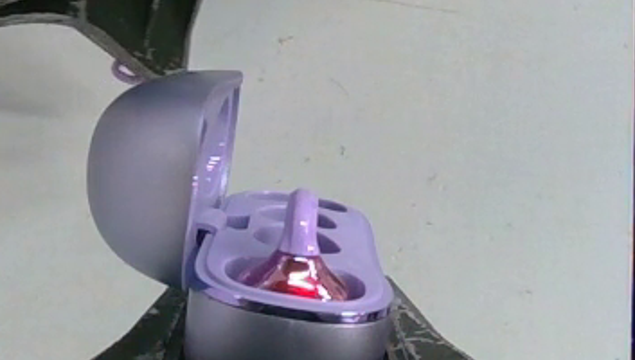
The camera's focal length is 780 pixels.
Operator: the depth at the spot at pixel (286, 141)? Round it.
Robot: Roughly 16 inches
Operator: I need to know if the spot at pixel (328, 290) is closer than 2 inches to the camera. Yes or no?
Robot: No
Operator: What depth would a depth sensor at the camera report for the spot at pixel (571, 92)? Round it.
Robot: Roughly 16 inches
Operator: Is the spot at pixel (110, 306) less than 30 inches away from where the picture was taken? Yes or no?
Robot: Yes
Operator: Tell me the distance from the camera to the spot at pixel (425, 333). Round it.
Robot: Roughly 4 inches
